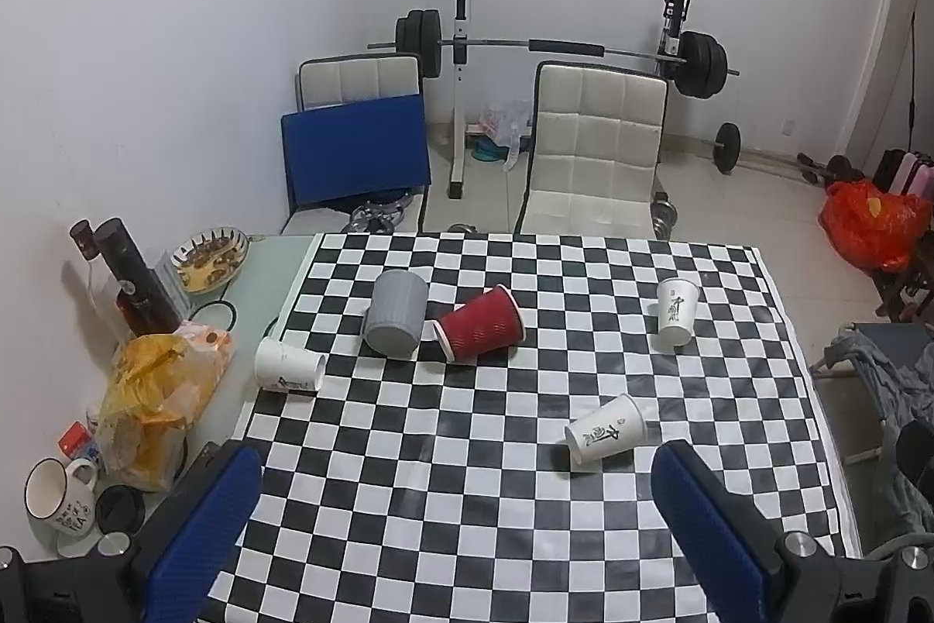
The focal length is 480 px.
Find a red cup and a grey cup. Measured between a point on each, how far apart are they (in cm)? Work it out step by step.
Red cup: at (486, 325), depth ~ 66.6 cm
Grey cup: at (400, 293), depth ~ 70.0 cm
Difference across the image ~ 13.2 cm
Depth difference = 70.0 - 66.6 = 3.4 cm
Total distance = sqrt(difference across the image**2 + depth difference**2) = sqrt(13.2**2 + 3.4**2) = 13.6 cm
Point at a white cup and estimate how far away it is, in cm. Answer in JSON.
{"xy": [284, 366], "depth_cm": 63.6}
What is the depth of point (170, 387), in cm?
49.6
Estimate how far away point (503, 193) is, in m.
2.27
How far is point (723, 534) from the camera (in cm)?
8.2
